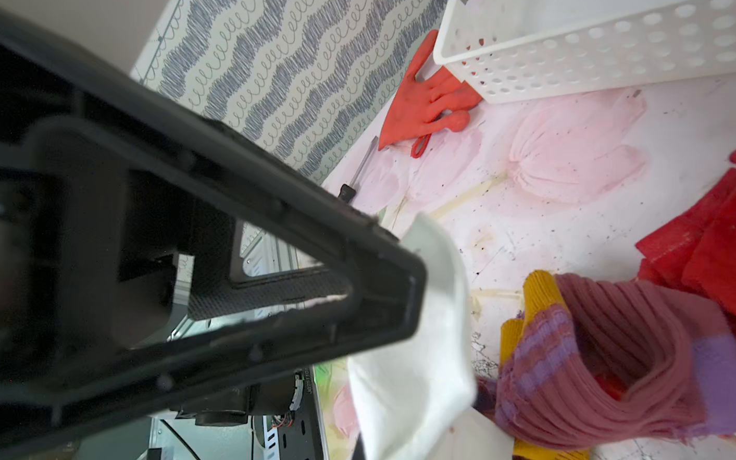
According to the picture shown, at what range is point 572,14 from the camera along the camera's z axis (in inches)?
12.72

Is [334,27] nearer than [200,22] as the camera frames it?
No

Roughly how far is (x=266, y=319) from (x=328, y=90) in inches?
19.86

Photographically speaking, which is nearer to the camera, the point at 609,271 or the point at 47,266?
the point at 47,266

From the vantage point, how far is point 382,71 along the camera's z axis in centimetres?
52.6

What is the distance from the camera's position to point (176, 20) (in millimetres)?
419

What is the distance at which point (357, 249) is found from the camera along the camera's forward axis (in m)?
0.066

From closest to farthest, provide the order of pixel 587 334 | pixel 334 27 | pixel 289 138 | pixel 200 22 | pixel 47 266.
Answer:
pixel 47 266 < pixel 587 334 < pixel 200 22 < pixel 334 27 < pixel 289 138

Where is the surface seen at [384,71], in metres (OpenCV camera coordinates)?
(0.024, -0.216, 0.527)

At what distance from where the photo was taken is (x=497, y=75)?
30.7 cm

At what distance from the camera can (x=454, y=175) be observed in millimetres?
373

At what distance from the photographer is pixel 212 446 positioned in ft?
1.853

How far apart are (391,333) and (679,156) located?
10.73 inches

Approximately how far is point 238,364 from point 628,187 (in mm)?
287

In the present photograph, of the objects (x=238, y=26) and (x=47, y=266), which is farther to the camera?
(x=238, y=26)

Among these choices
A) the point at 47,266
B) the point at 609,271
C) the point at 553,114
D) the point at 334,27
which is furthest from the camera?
the point at 334,27

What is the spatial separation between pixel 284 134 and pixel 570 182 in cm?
41.1

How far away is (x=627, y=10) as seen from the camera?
8.14 inches

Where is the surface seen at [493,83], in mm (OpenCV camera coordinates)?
(114, -122, 321)

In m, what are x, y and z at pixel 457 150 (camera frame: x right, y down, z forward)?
(0.096, -0.079, 0.379)

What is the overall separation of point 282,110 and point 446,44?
285mm

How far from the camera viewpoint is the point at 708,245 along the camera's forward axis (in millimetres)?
190

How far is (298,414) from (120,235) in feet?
1.376
